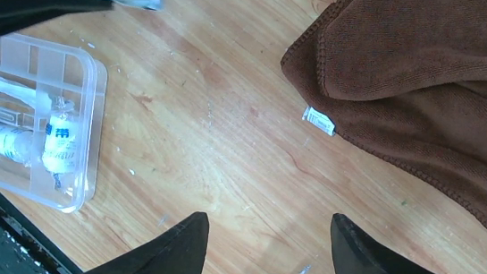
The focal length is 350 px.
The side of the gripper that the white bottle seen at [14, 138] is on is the left.
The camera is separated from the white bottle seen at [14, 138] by 34.0 centimeters.
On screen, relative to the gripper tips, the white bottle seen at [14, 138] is higher.
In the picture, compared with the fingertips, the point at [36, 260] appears lower.
